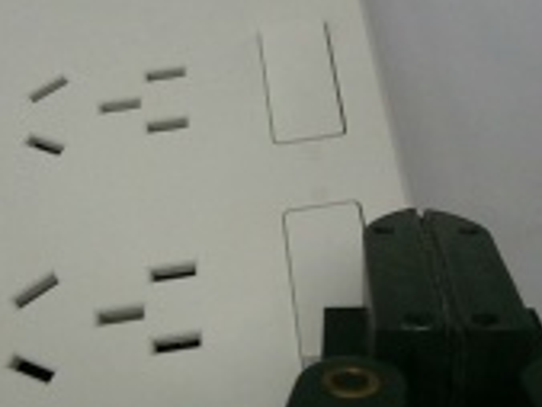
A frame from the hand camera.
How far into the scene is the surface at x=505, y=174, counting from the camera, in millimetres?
Maybe 149 millimetres.
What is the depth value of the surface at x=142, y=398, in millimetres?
Maybe 110 millimetres.
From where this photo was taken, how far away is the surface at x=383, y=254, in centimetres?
It's roughly 8.7 centimetres from the lens.
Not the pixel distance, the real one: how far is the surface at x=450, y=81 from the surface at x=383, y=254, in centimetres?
About 8.9 centimetres apart.
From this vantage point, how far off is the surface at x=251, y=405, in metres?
The depth is 0.107 metres.
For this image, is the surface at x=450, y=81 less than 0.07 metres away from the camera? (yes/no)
No.
